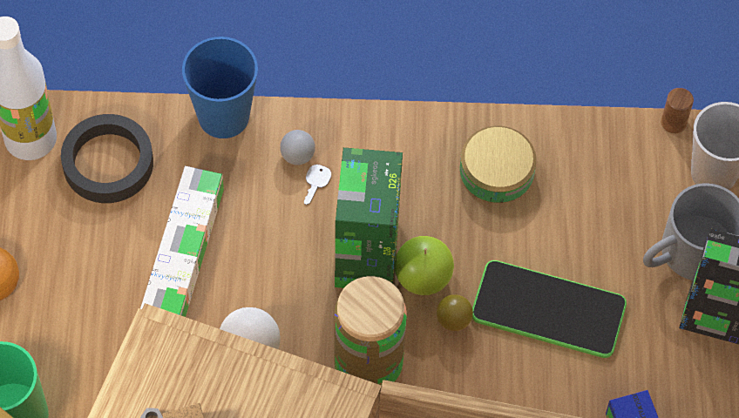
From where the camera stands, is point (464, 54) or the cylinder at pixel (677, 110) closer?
The cylinder at pixel (677, 110) is closer.

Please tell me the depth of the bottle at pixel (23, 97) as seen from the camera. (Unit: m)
Approximately 2.38 m.

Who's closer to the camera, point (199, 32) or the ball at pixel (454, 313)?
That would be the ball at pixel (454, 313).

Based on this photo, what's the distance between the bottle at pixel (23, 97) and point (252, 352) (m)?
I get 0.43 m.

